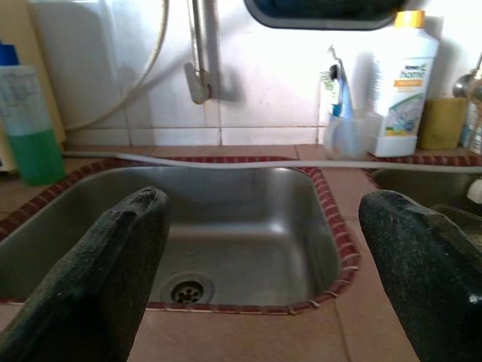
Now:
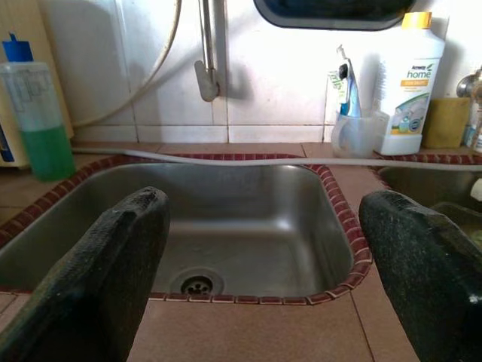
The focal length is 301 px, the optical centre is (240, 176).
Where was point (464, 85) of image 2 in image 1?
[460, 85]
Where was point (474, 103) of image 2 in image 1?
[471, 104]
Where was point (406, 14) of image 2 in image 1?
[398, 13]
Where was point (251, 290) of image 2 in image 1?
[242, 295]
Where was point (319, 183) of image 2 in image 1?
[311, 186]
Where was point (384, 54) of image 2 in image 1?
[377, 54]
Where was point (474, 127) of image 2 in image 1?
[471, 127]
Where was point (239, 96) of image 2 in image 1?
[232, 98]
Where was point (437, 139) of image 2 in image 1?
[433, 140]
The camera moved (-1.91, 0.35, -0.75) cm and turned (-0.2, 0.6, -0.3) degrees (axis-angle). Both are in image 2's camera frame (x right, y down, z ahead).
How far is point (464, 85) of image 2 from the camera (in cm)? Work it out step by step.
In image 1: (460, 85)
Lens distortion: small
Corrected for the turn = (460, 85) rotated by (0.2, -0.6, 0.3) degrees = (456, 86)
Disparity in x = 456 − 464 = -8 px, too small to triangulate
Depth by eye ≈ 52.8 cm
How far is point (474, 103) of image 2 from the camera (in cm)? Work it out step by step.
In image 1: (471, 104)
Lens distortion: small
Corrected for the turn = (471, 104) rotated by (0.2, -0.6, 0.3) degrees = (467, 105)
Disparity in x = 467 − 474 = -7 px, too small to triangulate
Depth by eye ≈ 51.5 cm
